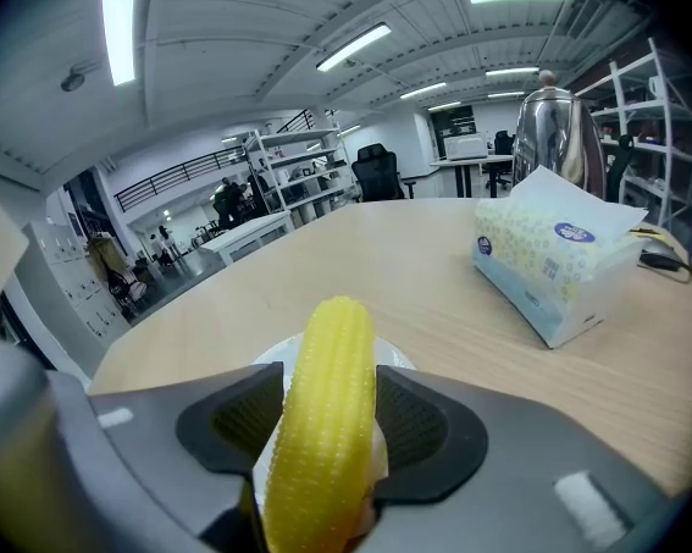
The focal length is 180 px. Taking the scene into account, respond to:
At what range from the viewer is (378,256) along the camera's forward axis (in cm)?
29.4

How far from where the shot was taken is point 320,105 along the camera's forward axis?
10.865 ft

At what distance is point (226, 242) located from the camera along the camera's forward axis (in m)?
0.950

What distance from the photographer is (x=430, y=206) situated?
449 millimetres

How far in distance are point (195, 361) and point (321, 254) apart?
0.285 metres

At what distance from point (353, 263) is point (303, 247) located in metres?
0.193

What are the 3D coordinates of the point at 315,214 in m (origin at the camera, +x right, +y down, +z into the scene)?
(-0.575, -1.196, 3.374)

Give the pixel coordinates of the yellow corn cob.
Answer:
(321, 427)

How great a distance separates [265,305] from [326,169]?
3.898m

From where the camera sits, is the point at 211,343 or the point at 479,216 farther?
the point at 211,343

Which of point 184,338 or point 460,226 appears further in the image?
point 460,226

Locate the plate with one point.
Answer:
(400, 359)

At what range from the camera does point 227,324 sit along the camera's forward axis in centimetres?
24.3

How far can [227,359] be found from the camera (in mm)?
181

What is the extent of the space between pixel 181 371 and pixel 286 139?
3771mm

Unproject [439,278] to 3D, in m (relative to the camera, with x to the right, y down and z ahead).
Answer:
(0.111, 0.003, 0.207)

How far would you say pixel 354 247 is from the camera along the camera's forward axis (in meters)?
0.356

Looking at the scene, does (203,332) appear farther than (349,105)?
No

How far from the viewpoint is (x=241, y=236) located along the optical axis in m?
1.014

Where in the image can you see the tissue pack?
[557,264]
